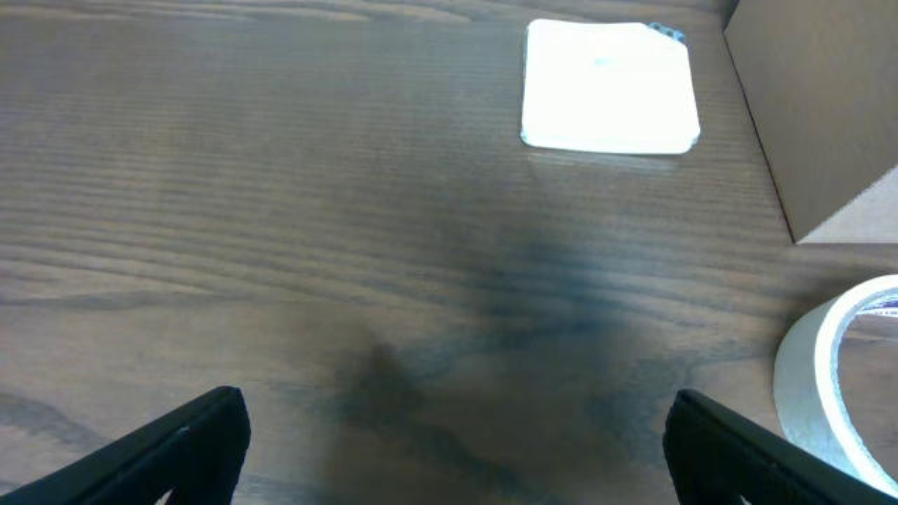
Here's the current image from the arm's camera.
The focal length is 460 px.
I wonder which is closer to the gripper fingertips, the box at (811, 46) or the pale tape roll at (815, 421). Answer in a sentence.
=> Comparing the box at (811, 46) with the pale tape roll at (815, 421), the fingertips are nearer to the pale tape roll.
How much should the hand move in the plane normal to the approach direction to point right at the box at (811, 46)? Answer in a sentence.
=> It's 145 mm to the right and 67 mm up in the gripper's frame.
